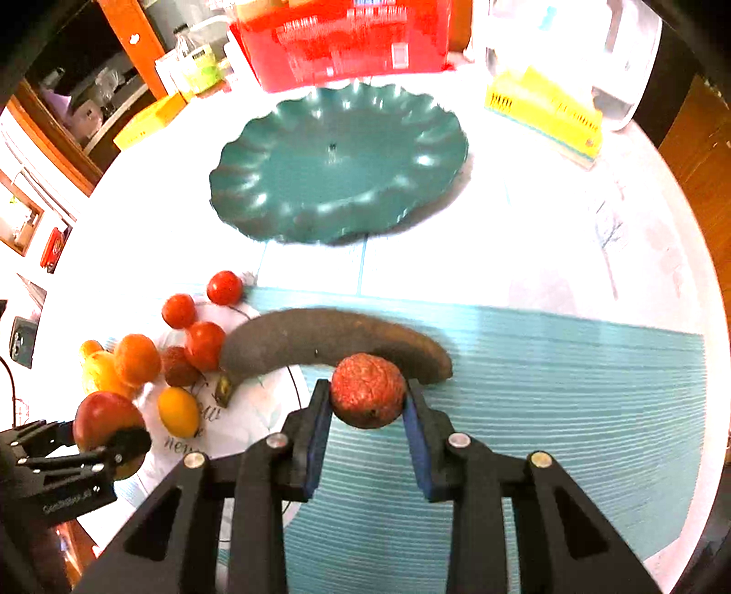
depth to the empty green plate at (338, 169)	22.3 cm
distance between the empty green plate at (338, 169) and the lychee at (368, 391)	19.9 cm
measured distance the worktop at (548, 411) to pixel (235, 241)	27.3 cm
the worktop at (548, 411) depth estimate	14.5 cm
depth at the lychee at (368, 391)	10.2 cm
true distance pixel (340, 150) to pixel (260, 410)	23.4 cm
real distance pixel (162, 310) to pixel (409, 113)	29.7 cm
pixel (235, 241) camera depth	21.7 cm
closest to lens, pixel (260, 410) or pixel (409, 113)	Pixel (260, 410)
